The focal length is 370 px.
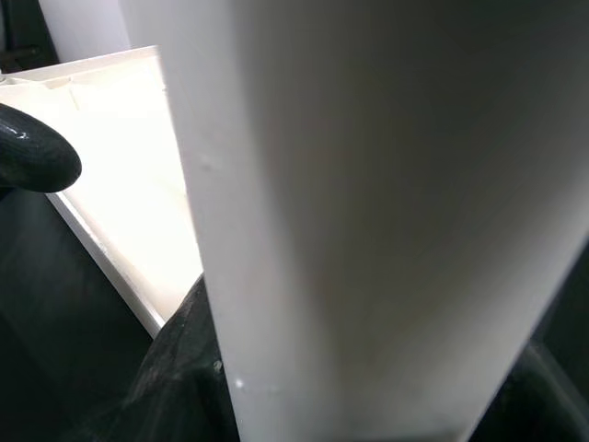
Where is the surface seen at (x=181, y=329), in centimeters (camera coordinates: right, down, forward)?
(-1.9, 1.9, 6.2)

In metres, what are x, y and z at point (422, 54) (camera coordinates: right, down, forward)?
(0.015, -0.019, 0.043)

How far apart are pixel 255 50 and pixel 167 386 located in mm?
50

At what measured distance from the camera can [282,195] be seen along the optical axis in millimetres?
51

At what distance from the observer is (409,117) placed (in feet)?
0.15

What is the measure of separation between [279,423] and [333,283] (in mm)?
25

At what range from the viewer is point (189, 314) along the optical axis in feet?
0.21

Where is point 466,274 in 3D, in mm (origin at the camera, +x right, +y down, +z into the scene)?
(26, 9, 55)

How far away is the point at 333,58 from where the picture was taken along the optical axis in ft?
0.14

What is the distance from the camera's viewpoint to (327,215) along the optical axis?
0.168ft

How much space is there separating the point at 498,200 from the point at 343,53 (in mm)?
29

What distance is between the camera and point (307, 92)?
0.150 feet

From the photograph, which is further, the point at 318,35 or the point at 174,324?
the point at 174,324

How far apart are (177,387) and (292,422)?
0.02 metres

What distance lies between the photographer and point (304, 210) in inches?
2.03

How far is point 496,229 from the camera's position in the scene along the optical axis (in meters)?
0.05

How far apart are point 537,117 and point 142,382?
67mm

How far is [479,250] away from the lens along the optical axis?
54 mm
